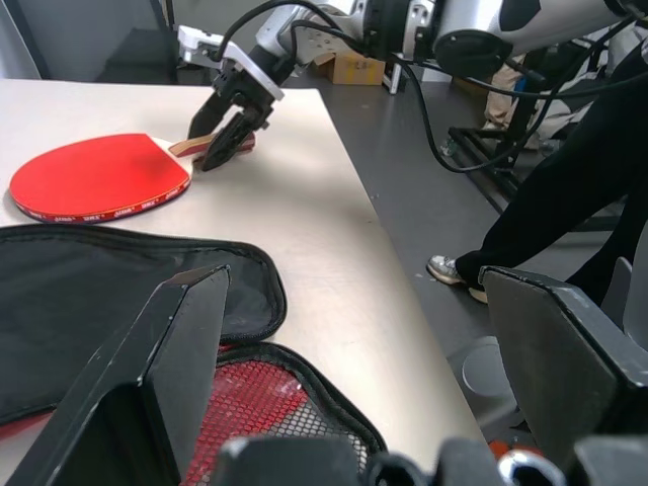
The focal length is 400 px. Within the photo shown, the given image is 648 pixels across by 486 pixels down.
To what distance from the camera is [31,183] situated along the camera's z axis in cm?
38.5

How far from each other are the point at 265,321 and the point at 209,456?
94 millimetres

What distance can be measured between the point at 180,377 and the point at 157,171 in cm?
39.3

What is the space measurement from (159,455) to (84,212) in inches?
13.86

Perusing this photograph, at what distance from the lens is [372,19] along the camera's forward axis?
34.1 cm

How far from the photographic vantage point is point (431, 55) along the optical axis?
348 millimetres

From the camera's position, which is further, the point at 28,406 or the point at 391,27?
the point at 391,27

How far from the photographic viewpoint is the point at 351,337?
0.927ft

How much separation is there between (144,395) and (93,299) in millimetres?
260

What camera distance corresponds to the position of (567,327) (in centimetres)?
7.0

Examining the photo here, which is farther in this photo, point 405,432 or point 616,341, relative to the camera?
point 405,432

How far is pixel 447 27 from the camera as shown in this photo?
0.318 m

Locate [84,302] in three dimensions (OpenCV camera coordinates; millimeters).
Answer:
(-167, 40, 276)

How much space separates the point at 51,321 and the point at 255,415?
15.6cm

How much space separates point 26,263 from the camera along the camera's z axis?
0.969 feet

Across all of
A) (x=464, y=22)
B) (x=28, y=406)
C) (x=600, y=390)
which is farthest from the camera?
(x=464, y=22)

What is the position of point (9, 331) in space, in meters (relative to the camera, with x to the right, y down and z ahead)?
(-0.198, 0.055, 0.248)

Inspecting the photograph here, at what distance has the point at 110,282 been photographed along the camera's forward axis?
0.294 metres

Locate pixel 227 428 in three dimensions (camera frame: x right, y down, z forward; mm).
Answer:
(-49, 94, 201)

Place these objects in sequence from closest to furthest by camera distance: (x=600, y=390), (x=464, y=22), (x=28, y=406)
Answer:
(x=600, y=390)
(x=28, y=406)
(x=464, y=22)

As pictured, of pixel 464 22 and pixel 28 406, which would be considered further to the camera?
pixel 464 22

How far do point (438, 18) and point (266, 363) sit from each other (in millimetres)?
302

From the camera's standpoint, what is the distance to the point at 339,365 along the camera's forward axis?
0.262 metres
